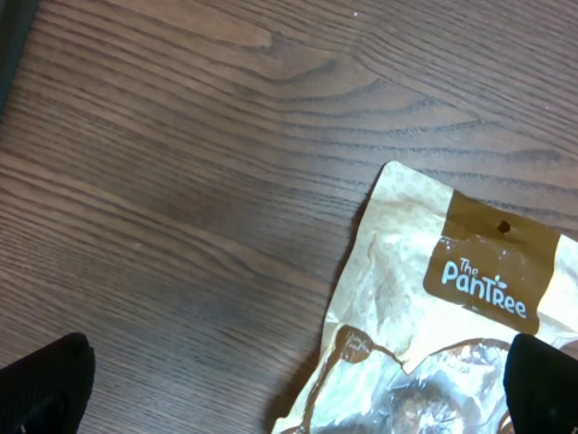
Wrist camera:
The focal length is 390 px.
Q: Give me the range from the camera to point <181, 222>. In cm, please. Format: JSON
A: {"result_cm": 23.6}
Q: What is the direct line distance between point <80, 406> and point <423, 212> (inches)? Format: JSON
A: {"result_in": 7.4}
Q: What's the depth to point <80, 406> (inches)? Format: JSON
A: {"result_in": 3.6}
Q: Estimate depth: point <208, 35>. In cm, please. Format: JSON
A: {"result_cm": 22.8}
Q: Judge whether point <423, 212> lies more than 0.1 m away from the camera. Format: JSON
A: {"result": true}
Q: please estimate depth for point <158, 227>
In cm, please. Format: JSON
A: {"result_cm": 23.6}
